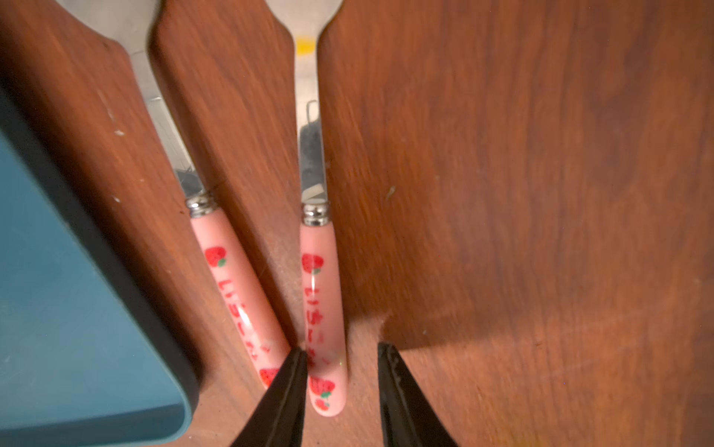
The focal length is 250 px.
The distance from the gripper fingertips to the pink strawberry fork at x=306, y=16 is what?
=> about 10.3 cm
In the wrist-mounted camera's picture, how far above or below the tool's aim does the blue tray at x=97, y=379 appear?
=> 2.6 cm down
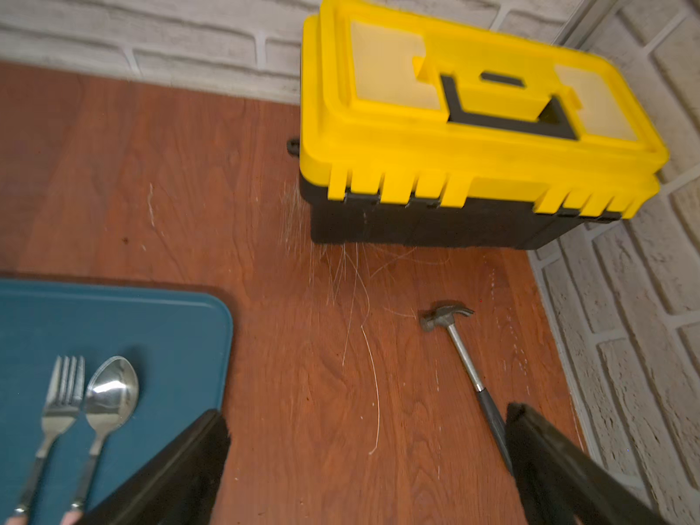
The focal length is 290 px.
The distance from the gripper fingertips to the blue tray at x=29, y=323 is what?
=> about 34.1 cm
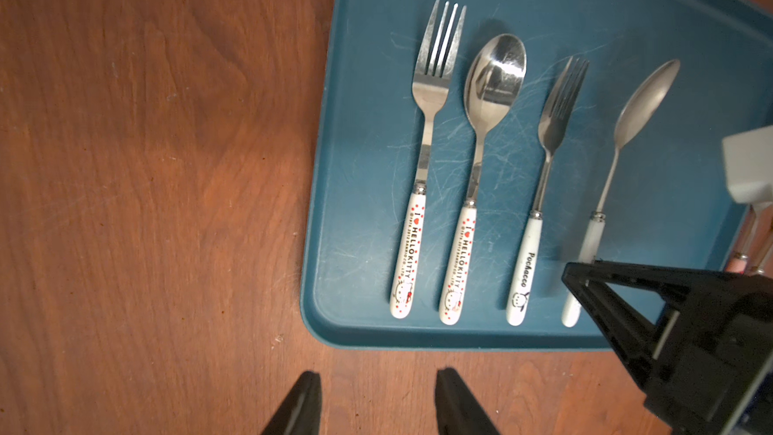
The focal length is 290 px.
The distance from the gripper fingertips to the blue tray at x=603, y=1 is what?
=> about 24.8 cm
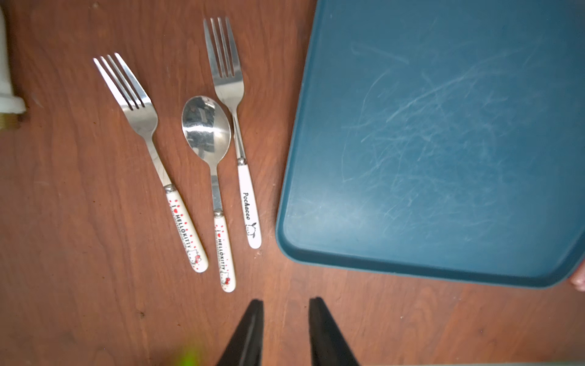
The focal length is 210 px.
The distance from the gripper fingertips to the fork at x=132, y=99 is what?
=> about 17.6 cm
